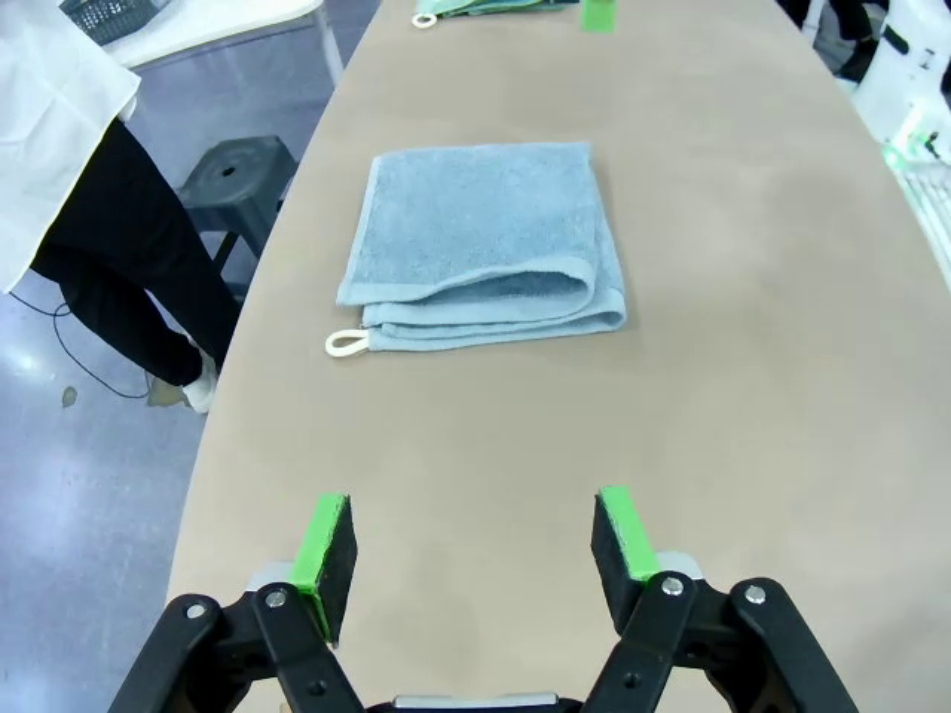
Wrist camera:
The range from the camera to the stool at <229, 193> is 115.9 cm.
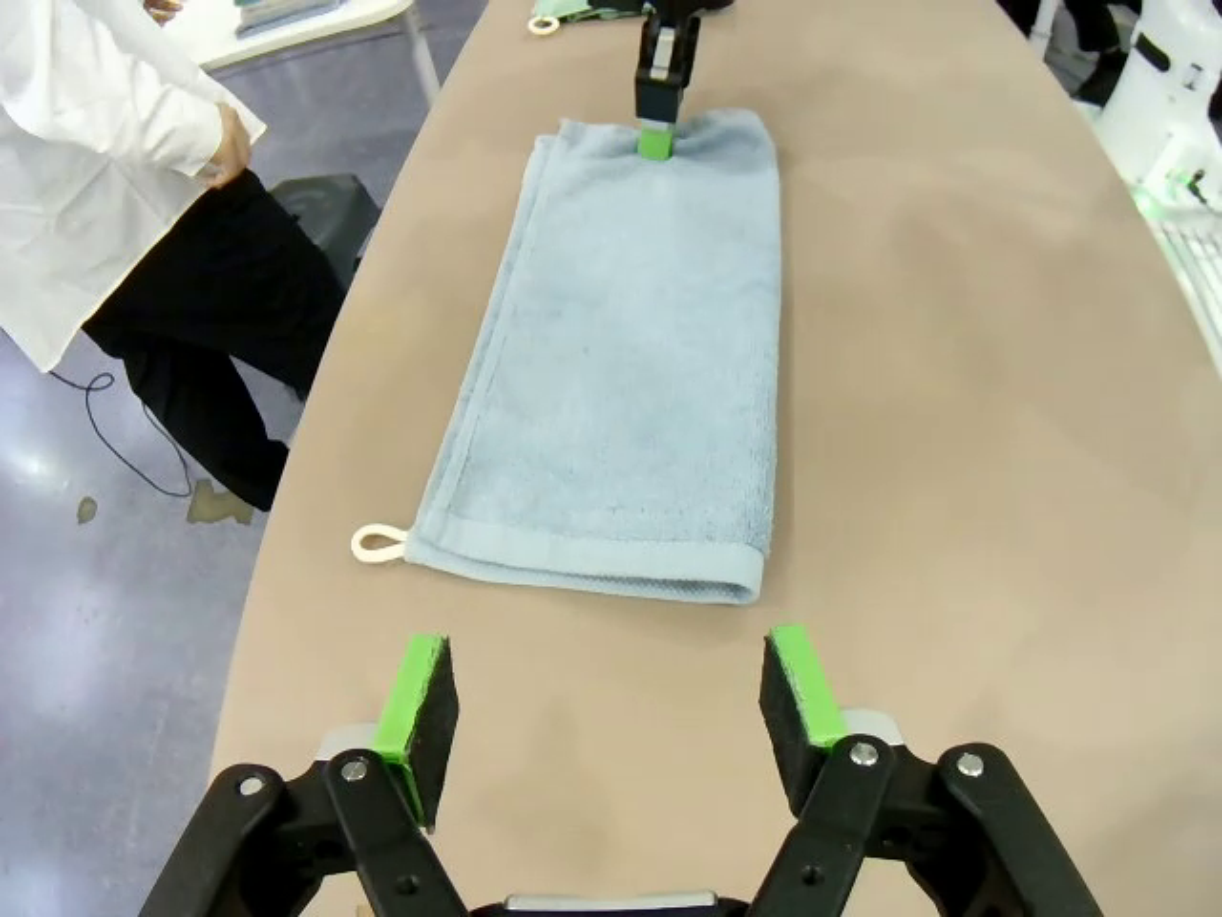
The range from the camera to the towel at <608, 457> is 34.7 cm.
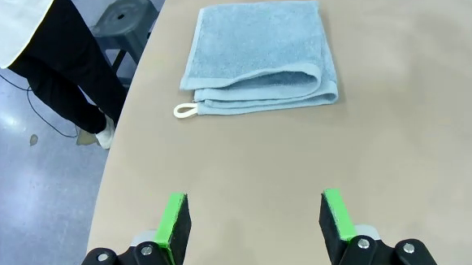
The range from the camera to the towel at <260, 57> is 39.0 cm.
